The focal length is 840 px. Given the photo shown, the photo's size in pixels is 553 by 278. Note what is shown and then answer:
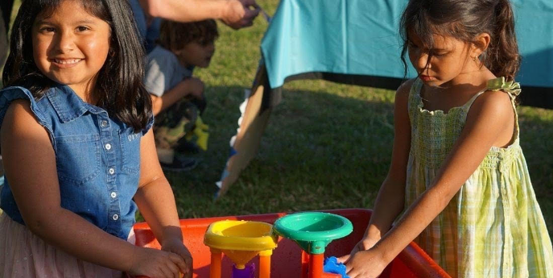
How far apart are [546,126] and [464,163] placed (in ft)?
9.97

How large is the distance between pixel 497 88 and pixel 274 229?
595 mm

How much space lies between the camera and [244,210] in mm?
3397

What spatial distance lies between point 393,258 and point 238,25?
5.94ft

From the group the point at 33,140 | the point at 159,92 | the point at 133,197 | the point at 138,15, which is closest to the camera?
the point at 33,140

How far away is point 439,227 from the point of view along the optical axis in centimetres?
189

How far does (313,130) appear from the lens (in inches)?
177

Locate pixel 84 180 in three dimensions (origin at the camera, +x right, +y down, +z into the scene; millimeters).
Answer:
(-381, 83, 1668)

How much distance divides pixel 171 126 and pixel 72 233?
2.24m

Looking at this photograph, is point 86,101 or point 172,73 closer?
point 86,101

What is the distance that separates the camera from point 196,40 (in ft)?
11.9

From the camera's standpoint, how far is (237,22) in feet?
10.8

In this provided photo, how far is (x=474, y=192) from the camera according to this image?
184cm

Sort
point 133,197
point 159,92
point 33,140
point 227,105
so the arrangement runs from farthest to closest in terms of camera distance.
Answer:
point 227,105, point 159,92, point 133,197, point 33,140

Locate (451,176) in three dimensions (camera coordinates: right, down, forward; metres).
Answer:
(0.37, 0.08, 1.74)

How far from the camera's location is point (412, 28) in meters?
1.77

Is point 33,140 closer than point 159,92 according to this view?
Yes

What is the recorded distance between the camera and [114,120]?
5.65ft

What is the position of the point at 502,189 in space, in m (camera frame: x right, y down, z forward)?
(0.50, 0.11, 1.84)

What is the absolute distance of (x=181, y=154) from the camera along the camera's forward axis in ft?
13.6

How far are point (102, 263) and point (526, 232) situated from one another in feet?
3.04

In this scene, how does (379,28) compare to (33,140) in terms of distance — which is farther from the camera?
(379,28)

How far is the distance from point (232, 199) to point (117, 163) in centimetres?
180
